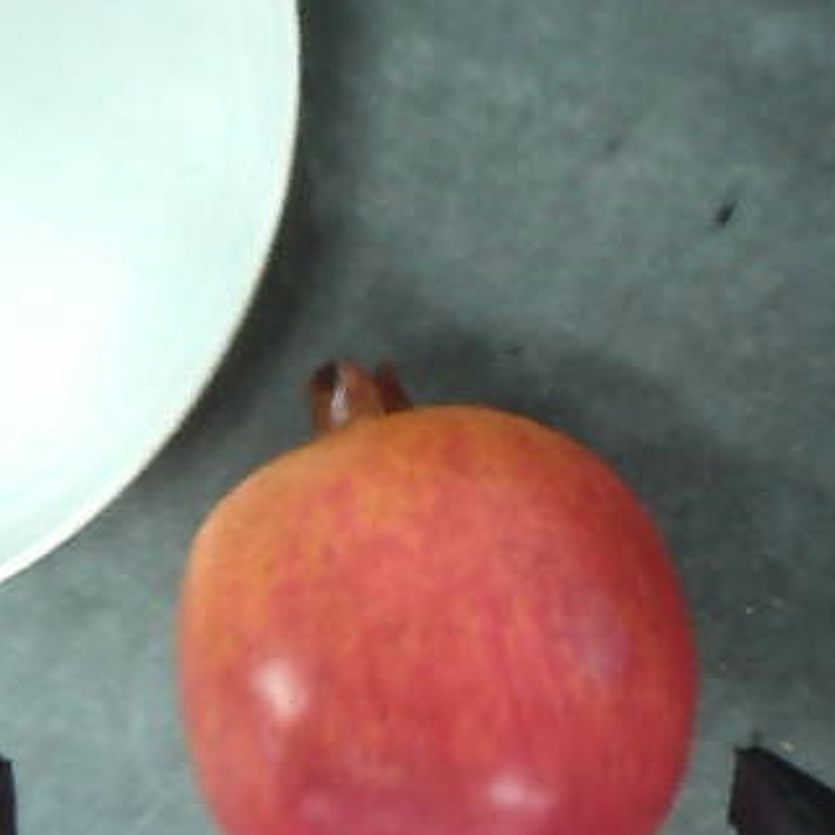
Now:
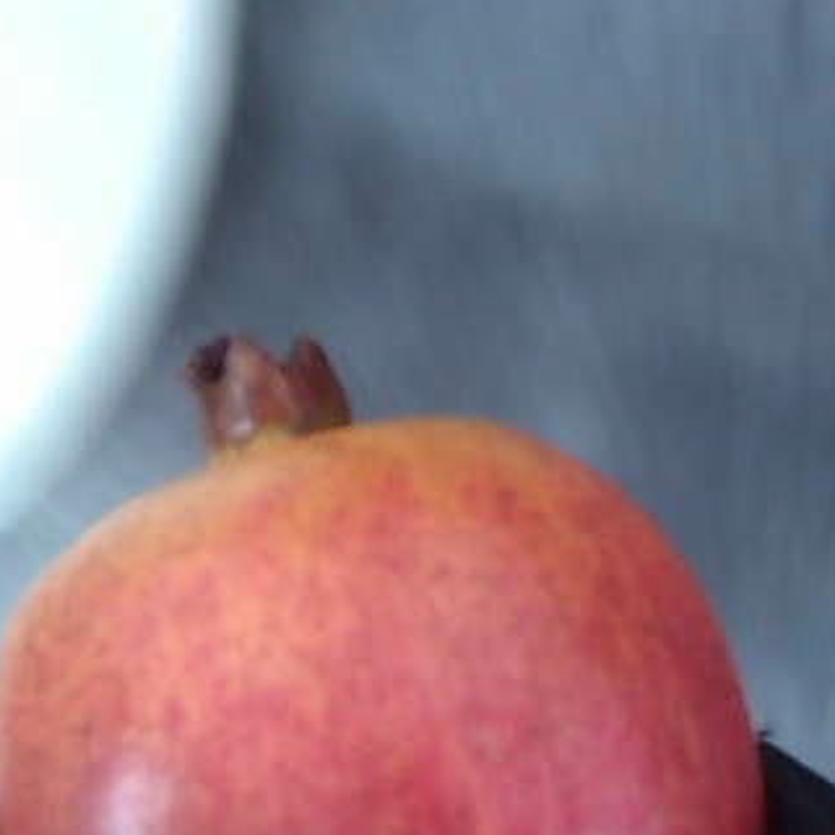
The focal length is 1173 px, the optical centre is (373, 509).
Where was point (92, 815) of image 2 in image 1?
moved
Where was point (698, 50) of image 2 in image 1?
[638, 210]
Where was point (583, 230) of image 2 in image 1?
[554, 343]
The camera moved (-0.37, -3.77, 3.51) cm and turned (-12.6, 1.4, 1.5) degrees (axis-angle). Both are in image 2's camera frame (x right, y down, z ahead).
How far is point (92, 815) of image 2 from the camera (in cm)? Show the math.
Same point in image 1: it moved, so can't triangulate
Depth by eye ~ 9.3 cm
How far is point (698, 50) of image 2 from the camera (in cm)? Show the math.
Same point in image 1: (638, 210)
Lens distortion: small
Without the rotation = (638, 210) rotated by (12.6, -1.4, -1.5) degrees = (617, -91)
Shift in y = -91 - 50 = -141 px
Pixels from centre = -91 - 509 = -600 px
Depth = (focal length * move down - pixels from centre * move ahead) / shift = (1173 * (-3.77) - (-600) * 3.51) / (-141) = (-4422.21 - (-2106)) / (-141) = -2316.21 / (-141) = 16.4 cm
